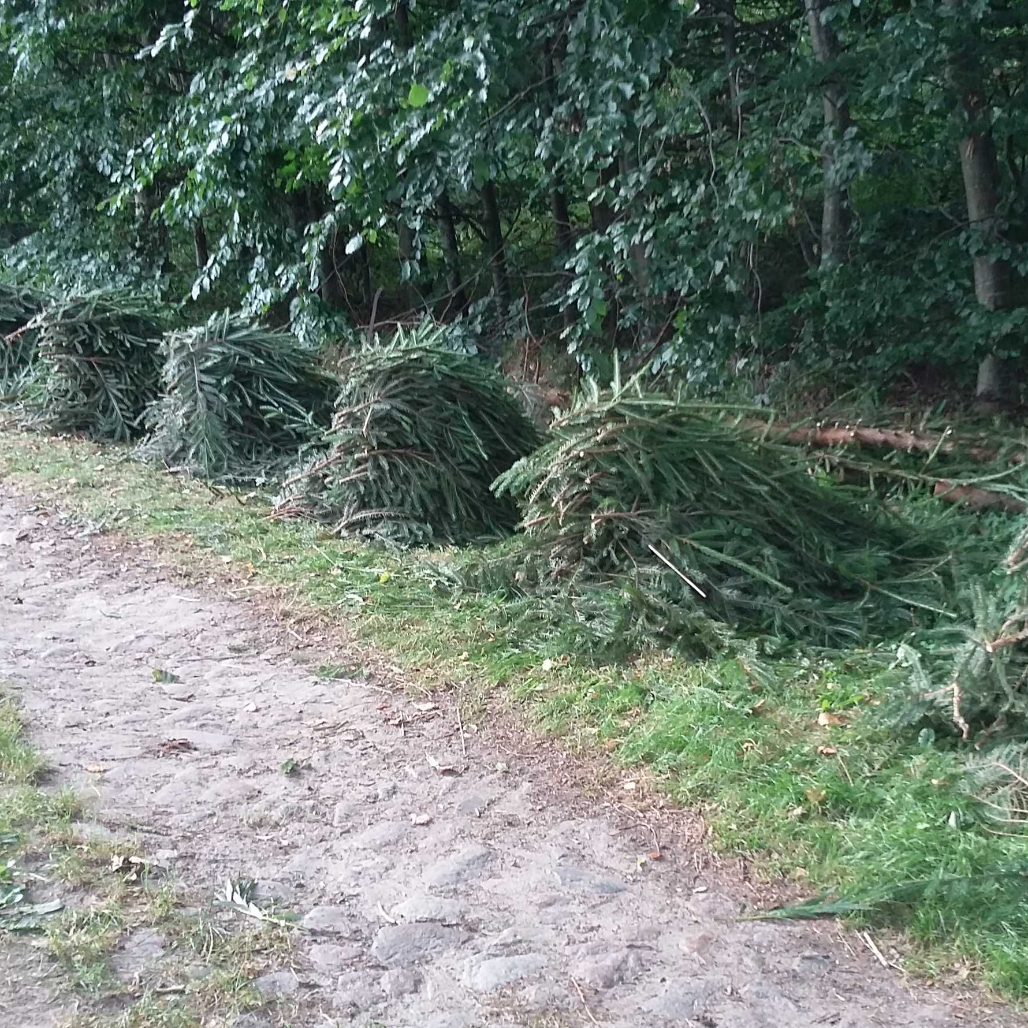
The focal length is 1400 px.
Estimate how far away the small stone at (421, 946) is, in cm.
360.7
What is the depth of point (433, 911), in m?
3.779
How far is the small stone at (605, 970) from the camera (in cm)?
350.8
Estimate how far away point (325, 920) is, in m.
3.691
